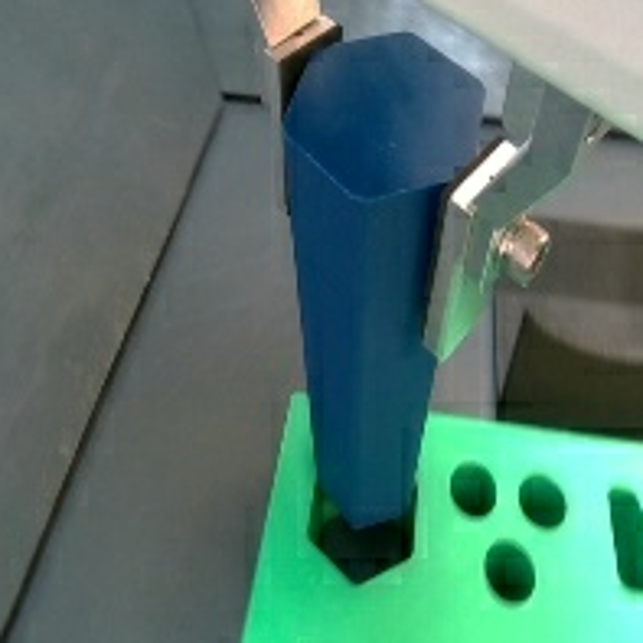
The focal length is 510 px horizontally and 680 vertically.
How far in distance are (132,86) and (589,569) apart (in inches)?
15.71

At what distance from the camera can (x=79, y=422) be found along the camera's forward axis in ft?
1.031

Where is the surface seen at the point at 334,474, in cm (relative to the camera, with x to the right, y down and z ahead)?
(0.6, 4.8, 21.3)

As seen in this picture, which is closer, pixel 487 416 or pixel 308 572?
pixel 308 572

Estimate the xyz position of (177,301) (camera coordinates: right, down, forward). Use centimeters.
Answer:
(-10.3, -1.0, 37.3)

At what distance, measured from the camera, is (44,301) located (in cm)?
31.7

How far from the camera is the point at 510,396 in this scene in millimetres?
293

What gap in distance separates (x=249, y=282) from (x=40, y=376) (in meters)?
0.143

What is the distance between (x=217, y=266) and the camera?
0.389m

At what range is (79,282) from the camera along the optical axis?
338mm

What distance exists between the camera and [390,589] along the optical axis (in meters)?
0.215

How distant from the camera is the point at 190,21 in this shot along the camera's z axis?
49.1 centimetres

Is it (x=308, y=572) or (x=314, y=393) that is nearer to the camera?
(x=314, y=393)

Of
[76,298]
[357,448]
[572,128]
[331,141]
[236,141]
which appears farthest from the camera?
[236,141]

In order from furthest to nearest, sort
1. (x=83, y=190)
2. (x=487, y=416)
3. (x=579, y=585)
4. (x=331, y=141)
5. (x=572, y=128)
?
(x=83, y=190), (x=487, y=416), (x=579, y=585), (x=331, y=141), (x=572, y=128)

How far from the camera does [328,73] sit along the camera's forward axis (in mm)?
137

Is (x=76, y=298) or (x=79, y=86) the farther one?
(x=79, y=86)

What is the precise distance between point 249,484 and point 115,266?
0.156m

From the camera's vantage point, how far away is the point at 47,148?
0.345m

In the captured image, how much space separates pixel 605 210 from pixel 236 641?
35.4cm

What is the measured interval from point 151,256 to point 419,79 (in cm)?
29.5

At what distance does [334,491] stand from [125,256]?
0.225m

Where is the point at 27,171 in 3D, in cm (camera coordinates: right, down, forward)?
(-18.5, -7.1, 33.0)
